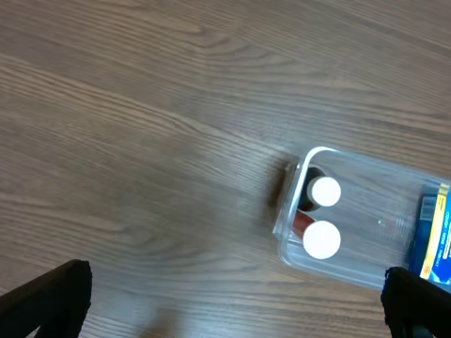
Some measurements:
Query: For alignment with the container at pixel (x=371, y=215), is a left correction of the hand required? Return JSON.
Result: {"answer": false}
Query: Forward gap along the approach axis between gripper tips and the container at pixel (x=371, y=215)? Give it in m. Roughly is fine. Return JSON.
Result: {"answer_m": 0.29}
